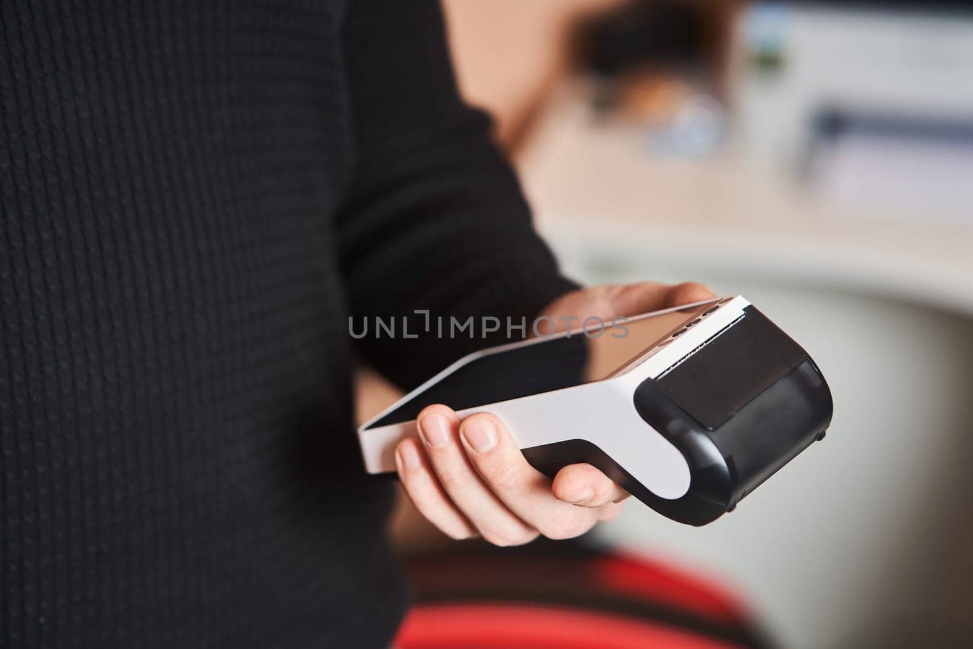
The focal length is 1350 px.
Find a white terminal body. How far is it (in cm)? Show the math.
Pixel: (580, 410)
Opposite edges: (361, 442), (741, 316)
Apparent span = sqrt((741 - 361)**2 + (442 - 316)**2) = 400 px
Real span ~ 15.0 cm
Depth = focal length * real span / apparent span = 1350 * 15.0 / 400 = 50.6 cm
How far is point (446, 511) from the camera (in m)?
0.56
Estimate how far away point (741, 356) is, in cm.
51.5
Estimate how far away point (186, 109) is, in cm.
57.0
